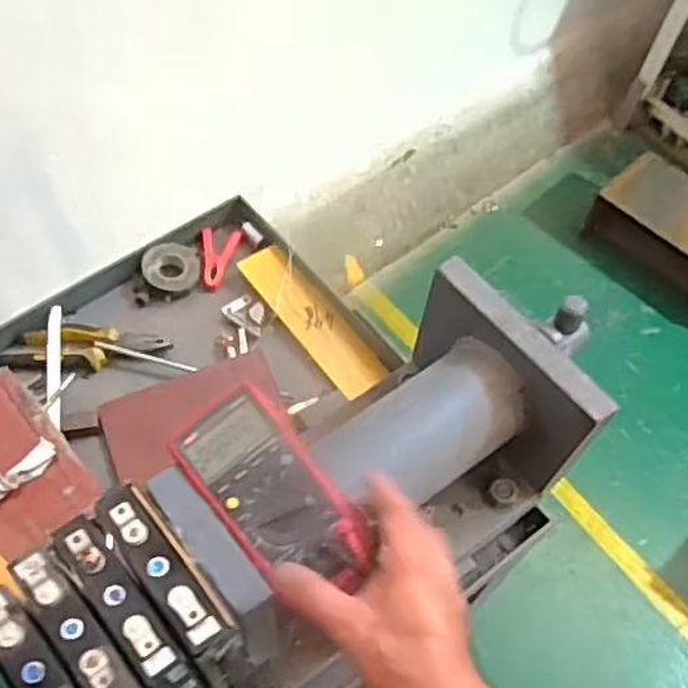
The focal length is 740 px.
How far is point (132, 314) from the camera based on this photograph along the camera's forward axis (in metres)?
0.975

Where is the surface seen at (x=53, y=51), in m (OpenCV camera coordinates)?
(-0.491, -0.472, 1.288)

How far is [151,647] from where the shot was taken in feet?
1.513

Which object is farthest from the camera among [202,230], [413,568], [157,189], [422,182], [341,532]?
[422,182]

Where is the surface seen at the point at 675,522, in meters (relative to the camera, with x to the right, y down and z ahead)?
(0.706, 0.400, 1.632)

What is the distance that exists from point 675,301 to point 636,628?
32.27 inches

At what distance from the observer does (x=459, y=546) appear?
0.749 meters

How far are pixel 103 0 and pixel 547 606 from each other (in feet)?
4.519

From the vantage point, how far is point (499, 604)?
1.456m

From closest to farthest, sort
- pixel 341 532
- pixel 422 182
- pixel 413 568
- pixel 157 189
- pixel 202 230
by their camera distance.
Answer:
1. pixel 413 568
2. pixel 341 532
3. pixel 202 230
4. pixel 157 189
5. pixel 422 182

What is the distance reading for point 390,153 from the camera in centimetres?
194.8

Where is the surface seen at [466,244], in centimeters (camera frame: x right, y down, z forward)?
(29.9, -23.3, 200.2)

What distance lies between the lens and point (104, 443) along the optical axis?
87.2 centimetres

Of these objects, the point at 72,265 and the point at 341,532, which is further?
the point at 72,265

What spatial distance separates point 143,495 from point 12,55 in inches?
38.85

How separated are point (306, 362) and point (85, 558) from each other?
0.488 metres

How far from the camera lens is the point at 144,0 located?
1.365 meters

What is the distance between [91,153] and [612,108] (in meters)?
1.514

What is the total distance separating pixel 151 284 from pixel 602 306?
1.251m

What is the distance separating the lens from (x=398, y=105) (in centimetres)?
189.3

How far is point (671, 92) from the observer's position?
2.156 m

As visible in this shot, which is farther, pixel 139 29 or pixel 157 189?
pixel 157 189
